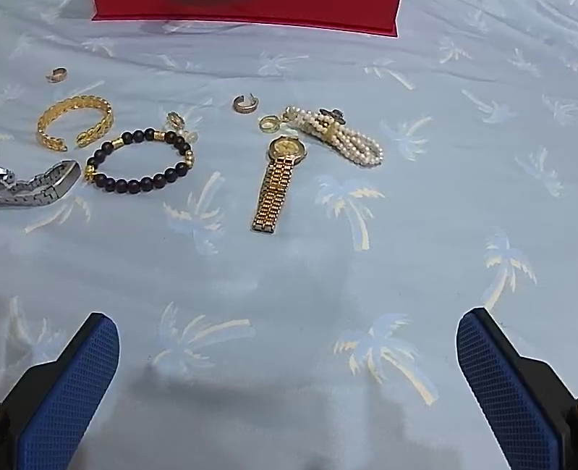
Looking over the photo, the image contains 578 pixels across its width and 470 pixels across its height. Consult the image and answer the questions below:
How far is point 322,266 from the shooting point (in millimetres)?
237

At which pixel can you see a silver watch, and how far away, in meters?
(22,185), 0.253 meters

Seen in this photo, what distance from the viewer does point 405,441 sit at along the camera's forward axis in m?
0.180

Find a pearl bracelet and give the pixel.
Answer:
[344, 137]

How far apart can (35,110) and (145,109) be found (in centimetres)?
9.8

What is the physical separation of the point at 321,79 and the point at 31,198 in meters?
0.239

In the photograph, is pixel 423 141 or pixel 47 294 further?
pixel 423 141

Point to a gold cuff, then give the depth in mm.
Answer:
(73, 123), 301 mm

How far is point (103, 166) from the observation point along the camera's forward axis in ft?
0.903

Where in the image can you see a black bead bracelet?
[138, 159]

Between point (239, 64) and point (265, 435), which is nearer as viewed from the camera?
point (265, 435)

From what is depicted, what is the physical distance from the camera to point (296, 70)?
0.355 m

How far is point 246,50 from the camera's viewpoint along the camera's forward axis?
1.227 ft

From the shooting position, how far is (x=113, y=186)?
0.851 feet

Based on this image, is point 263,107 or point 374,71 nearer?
point 263,107

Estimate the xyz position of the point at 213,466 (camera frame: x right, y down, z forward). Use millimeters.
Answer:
(-31, 98, 170)

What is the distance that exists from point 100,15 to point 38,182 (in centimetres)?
26.5

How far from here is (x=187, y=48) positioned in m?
0.374

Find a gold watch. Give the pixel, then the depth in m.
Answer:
(275, 181), 0.270 m

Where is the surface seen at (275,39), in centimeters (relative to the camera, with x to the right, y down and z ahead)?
(-1.2, -18.2, 39.1)

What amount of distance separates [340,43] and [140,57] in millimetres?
185

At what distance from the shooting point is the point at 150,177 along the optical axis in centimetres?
27.1
